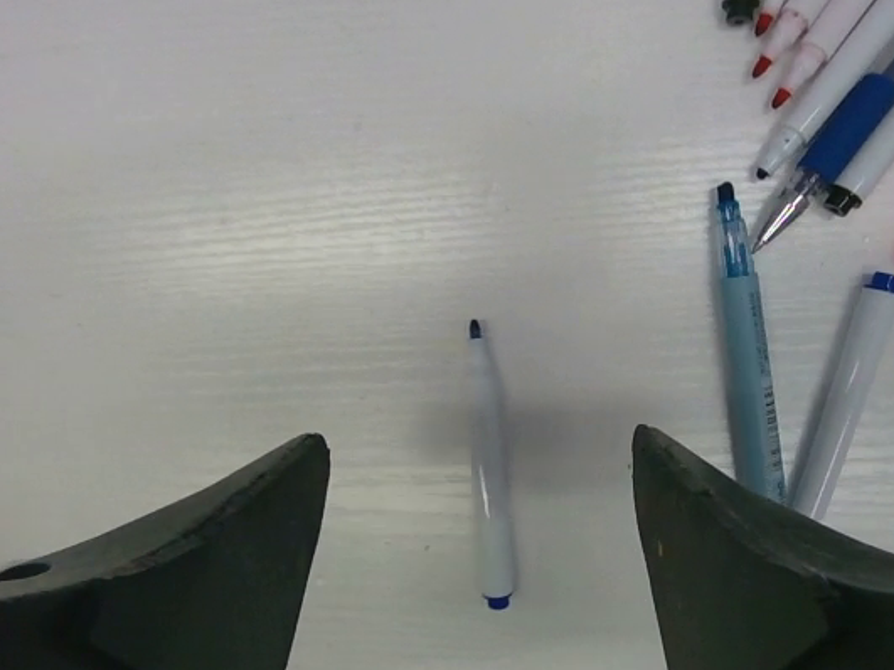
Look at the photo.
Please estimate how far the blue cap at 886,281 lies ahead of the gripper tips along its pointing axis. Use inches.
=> Something like 2.1 in.
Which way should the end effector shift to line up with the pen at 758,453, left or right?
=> right
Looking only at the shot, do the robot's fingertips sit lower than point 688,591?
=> No.
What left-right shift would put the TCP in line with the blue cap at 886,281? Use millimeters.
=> 113 mm right.
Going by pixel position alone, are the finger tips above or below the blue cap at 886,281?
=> The finger tips appear below the blue cap at 886,281 in the 2D image.
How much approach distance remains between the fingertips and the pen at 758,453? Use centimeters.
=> Around 2.1 cm to go.
